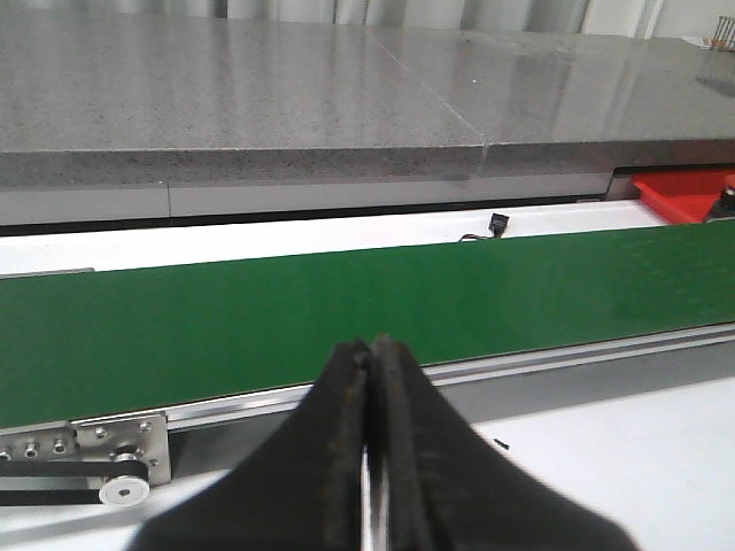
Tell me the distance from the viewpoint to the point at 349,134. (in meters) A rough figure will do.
0.68
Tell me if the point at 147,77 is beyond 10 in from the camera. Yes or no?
yes
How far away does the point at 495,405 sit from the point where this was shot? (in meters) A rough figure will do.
0.48
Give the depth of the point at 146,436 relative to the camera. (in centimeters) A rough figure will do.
36
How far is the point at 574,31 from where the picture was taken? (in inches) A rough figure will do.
52
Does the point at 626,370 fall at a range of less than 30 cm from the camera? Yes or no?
no
